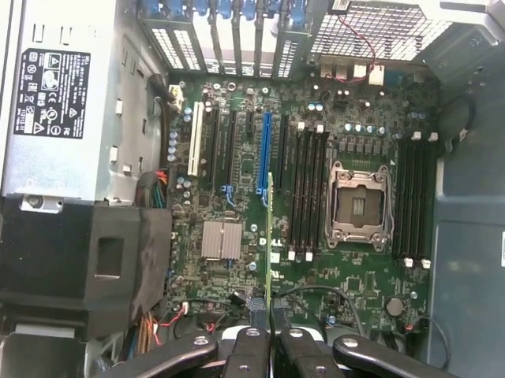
Tell me how far it is between the motherboard at x=331, y=276 and the power supply label at x=50, y=92.
(A) 16.0 cm
(B) 3.8 cm
(C) 32.6 cm
(D) 7.8 cm
Answer: (C) 32.6 cm
Please work out how wide the power supply label is.
(A) 1.4 cm
(B) 2.6 cm
(C) 4.9 cm
(D) 9.0 cm
Answer: (C) 4.9 cm
In this picture, how far from the camera is the open processor socket?
(A) 71.5 cm
(B) 140.5 cm
(C) 36.4 cm
(D) 18.5 cm
Answer: (C) 36.4 cm
Could you figure out which of the motherboard and the power supply label is farther away?
(A) the power supply label
(B) the motherboard
Answer: (B) the motherboard
